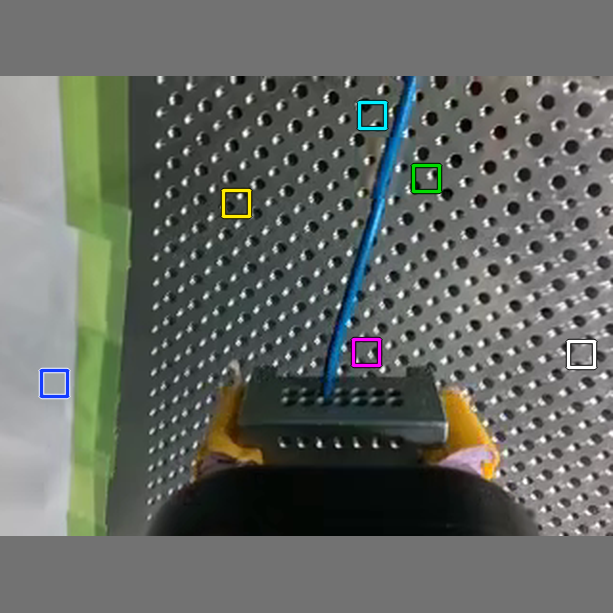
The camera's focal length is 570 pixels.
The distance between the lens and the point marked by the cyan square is 34.6 cm.
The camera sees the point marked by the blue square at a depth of 51.5 cm.
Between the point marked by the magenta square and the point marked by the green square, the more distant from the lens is the point marked by the magenta square.
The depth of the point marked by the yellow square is 39.4 cm.
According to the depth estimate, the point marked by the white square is 36.8 cm from the camera.
